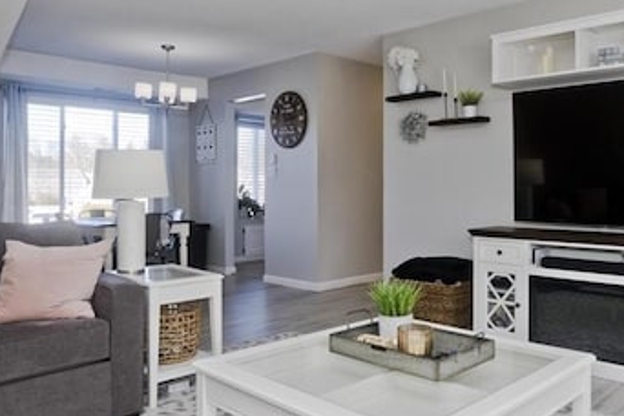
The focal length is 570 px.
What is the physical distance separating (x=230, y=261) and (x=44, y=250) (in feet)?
14.3

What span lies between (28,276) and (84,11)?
266cm

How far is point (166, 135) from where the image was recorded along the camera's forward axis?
7.57 metres

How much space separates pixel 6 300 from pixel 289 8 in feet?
9.04

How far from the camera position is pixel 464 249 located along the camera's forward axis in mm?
4398

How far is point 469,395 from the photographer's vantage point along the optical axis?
67.0 inches

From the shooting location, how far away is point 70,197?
6.96 metres

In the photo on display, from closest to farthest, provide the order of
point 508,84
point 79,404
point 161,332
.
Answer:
point 79,404, point 161,332, point 508,84

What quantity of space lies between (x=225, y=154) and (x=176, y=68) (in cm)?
113

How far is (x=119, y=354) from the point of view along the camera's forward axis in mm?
2763

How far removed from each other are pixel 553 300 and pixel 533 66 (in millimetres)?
1695

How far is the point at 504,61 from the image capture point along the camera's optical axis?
387 centimetres

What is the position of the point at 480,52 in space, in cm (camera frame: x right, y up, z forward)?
(131, 121, 423)

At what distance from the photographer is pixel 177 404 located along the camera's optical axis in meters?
2.96

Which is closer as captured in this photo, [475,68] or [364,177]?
[475,68]

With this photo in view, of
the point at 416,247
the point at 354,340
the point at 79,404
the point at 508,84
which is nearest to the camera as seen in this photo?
the point at 354,340

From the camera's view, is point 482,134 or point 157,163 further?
point 482,134

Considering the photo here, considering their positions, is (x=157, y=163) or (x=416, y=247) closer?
(x=157, y=163)

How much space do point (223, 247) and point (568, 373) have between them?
579cm

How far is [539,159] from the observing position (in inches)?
148

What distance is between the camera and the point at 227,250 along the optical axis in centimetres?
723

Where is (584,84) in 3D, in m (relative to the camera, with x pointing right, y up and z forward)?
(1.79, 0.81, 3.49)

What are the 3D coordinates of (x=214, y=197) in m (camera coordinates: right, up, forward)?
(-1.15, 0.14, 7.31)
